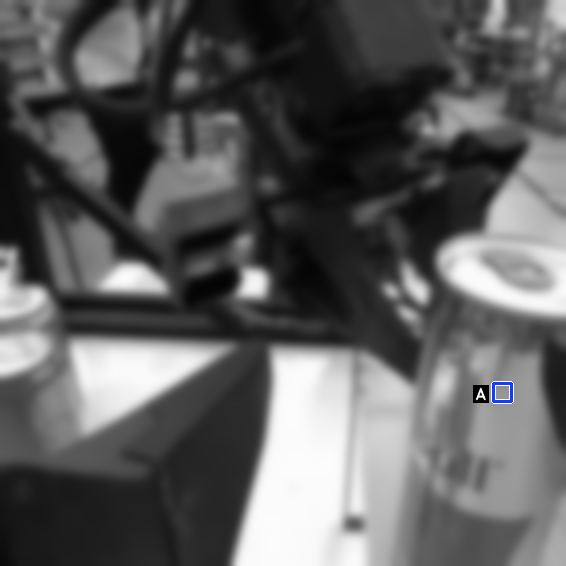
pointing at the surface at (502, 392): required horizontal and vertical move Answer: Right by 26 millimetres, down by 16 millimetres
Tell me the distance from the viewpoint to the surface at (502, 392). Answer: 128 millimetres
